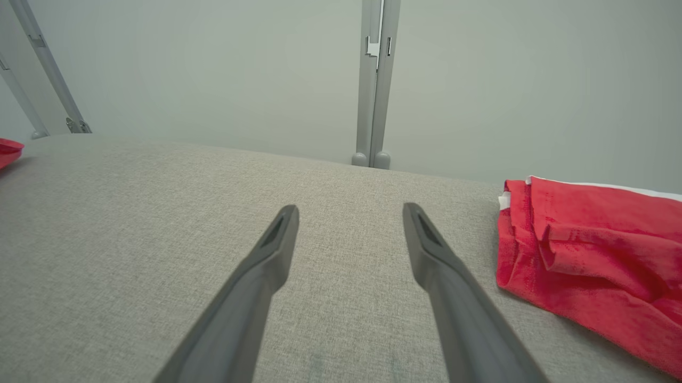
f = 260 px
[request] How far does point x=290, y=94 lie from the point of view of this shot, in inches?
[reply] The camera is 24.6 inches from point x=290, y=94.
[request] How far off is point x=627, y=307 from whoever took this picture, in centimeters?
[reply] Maybe 15.8 centimeters.
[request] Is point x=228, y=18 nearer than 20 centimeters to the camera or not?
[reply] no
